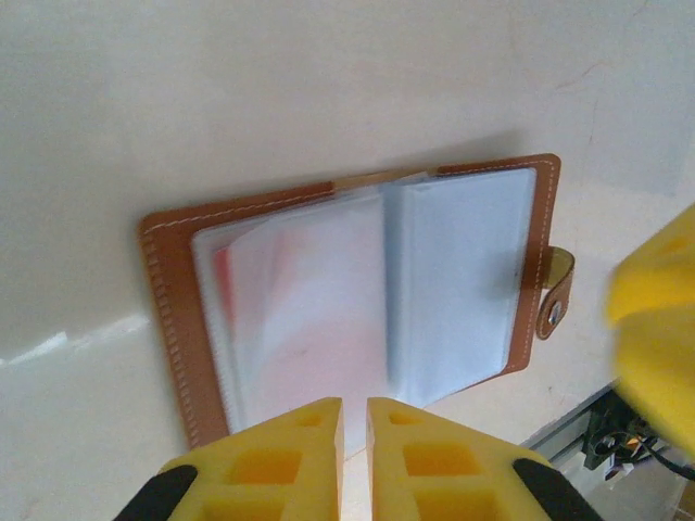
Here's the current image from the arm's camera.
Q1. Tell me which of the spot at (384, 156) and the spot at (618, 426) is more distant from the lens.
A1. The spot at (618, 426).

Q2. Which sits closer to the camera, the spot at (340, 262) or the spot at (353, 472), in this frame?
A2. The spot at (340, 262).

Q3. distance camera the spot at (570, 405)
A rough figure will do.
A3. 12 inches.

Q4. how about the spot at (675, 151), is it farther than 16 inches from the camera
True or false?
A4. False.

